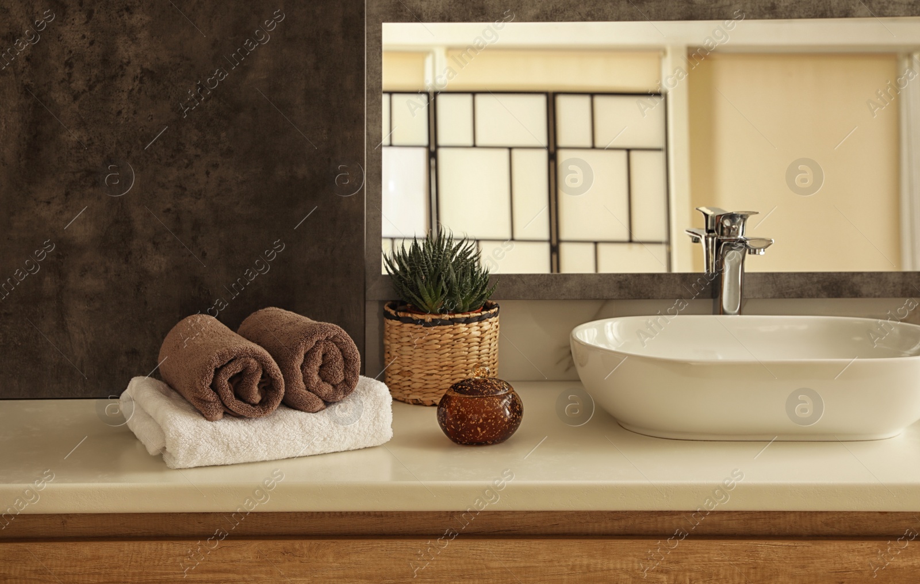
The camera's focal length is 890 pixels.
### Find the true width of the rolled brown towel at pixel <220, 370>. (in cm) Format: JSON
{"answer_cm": 10.3}

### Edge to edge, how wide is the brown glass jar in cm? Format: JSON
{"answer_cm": 10.8}

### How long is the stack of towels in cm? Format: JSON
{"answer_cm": 32.8}

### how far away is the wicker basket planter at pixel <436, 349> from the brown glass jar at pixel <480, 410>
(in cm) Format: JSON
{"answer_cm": 19.6}

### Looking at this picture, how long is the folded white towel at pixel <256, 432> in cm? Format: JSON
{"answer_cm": 31.9}

